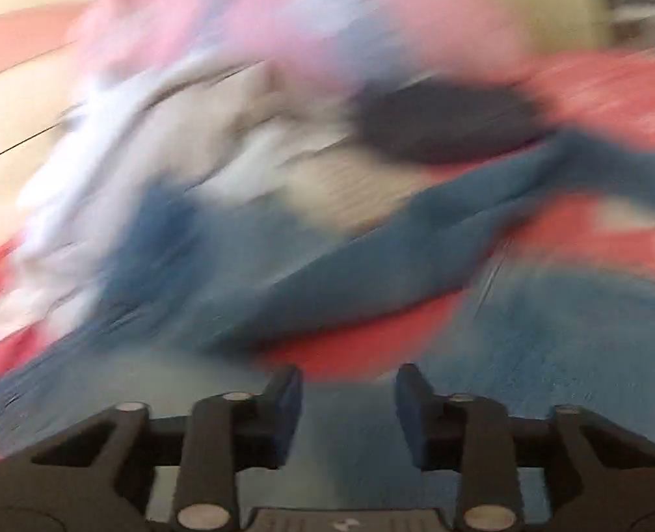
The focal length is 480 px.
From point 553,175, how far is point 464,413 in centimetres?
41.2

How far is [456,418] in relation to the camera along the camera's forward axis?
9.1 centimetres

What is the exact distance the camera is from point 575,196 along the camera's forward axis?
433mm

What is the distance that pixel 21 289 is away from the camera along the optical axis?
54.5 centimetres

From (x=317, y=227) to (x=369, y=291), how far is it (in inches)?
5.26

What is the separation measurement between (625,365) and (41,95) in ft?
4.272

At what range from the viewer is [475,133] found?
23.08 inches

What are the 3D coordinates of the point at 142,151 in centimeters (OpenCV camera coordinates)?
(-22.1, -13.5, 54.3)

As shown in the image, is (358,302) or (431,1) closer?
(358,302)

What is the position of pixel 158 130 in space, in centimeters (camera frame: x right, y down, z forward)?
(-20.6, -16.4, 55.4)

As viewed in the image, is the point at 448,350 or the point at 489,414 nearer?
the point at 489,414

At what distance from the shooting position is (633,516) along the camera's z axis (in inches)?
1.94

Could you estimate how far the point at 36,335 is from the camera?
0.502m

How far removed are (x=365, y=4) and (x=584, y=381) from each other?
2.682 ft

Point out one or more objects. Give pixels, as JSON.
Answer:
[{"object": "jeans", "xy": [566, 331]}]

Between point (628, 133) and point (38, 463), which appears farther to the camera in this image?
point (628, 133)

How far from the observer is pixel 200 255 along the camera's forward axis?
0.486 meters

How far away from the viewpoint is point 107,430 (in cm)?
8.1
